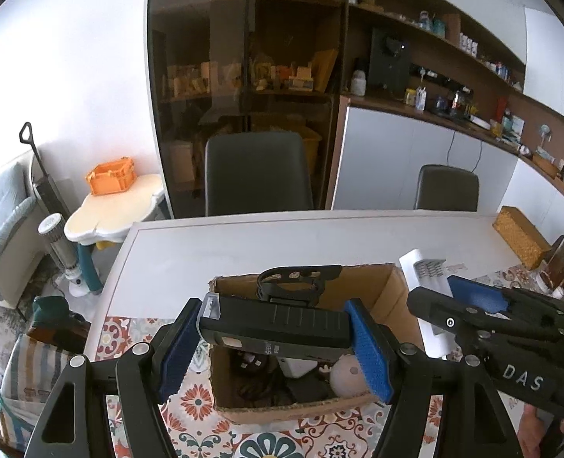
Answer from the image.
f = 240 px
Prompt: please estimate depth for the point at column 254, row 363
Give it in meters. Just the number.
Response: 0.291

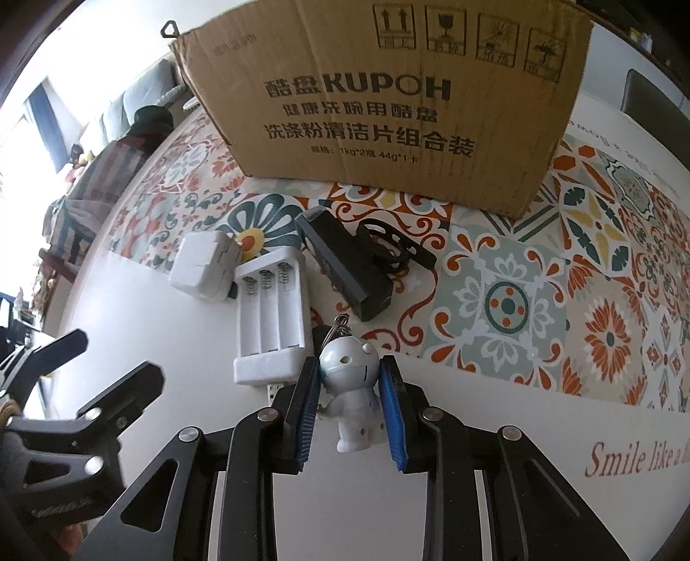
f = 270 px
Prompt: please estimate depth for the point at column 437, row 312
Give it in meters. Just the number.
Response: 0.147

